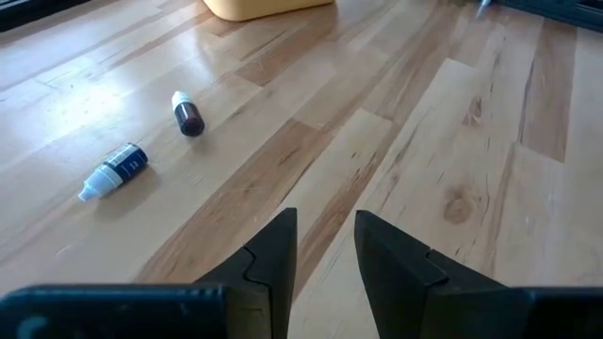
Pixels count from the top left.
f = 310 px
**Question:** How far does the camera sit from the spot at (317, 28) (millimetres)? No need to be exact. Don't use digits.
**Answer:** three hundred seventy-seven millimetres

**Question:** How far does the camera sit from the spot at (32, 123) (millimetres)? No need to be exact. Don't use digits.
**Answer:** two hundred forty-seven millimetres

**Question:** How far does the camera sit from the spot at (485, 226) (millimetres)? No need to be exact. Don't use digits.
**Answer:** two hundred eighteen millimetres

